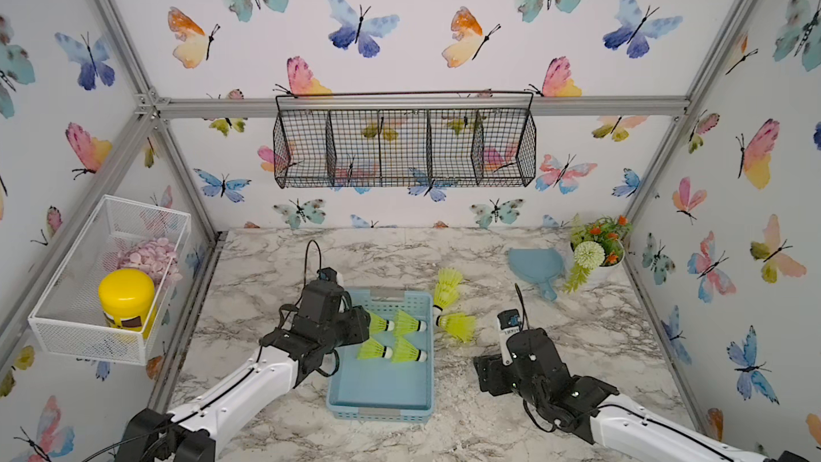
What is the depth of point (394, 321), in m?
1.02
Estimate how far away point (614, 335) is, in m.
1.03
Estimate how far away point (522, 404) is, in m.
0.92
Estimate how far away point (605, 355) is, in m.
0.99
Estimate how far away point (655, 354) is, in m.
0.99
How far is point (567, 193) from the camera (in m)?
1.17
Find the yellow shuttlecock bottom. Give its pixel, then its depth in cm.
(404, 324), 100.5 cm
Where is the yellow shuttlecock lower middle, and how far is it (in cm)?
(403, 351), 95.8 cm
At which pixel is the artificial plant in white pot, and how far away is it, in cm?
(597, 245), 98.9 cm
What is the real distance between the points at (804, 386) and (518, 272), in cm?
58.2
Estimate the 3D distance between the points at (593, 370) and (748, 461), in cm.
52.0
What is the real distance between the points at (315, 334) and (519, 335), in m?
0.32
